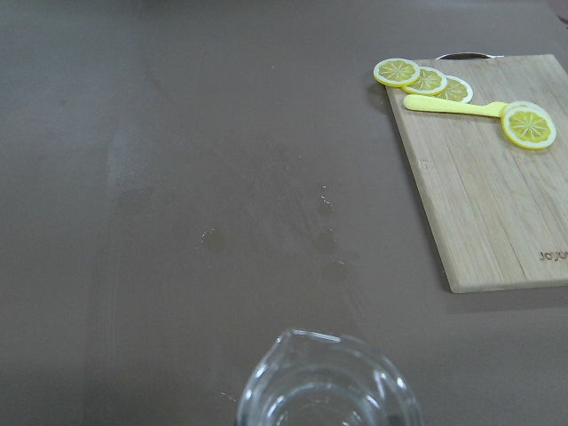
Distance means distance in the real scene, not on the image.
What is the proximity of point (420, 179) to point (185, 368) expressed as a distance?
0.297 metres

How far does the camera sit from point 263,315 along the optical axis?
1.195ft

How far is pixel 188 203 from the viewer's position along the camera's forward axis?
0.433 m

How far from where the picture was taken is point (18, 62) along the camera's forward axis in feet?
1.870

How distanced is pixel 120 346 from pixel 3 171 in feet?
0.854

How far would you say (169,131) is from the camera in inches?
19.47

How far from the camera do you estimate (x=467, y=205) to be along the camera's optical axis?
0.415 metres

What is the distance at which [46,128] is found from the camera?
1.629ft

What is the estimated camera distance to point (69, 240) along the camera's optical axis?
40.6 cm

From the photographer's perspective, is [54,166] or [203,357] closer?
[203,357]

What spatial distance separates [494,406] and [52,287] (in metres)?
0.392

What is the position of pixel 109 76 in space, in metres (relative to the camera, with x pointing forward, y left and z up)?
(0.553, 0.237, 0.182)

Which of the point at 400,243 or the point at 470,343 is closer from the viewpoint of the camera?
the point at 470,343

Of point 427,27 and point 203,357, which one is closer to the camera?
point 203,357

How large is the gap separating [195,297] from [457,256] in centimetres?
24.5

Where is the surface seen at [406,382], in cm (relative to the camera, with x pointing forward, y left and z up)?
(33.2, -9.9, -13.8)

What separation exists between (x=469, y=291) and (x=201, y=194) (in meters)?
0.280

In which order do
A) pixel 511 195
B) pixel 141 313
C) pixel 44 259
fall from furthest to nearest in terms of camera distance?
pixel 511 195 → pixel 44 259 → pixel 141 313

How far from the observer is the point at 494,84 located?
523 mm

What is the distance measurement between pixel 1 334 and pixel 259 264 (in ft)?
0.757

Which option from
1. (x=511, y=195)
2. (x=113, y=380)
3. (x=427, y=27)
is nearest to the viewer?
(x=113, y=380)

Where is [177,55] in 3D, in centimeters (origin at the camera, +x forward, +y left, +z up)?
(58.2, 15.3, 22.2)

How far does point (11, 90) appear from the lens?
21.08 inches
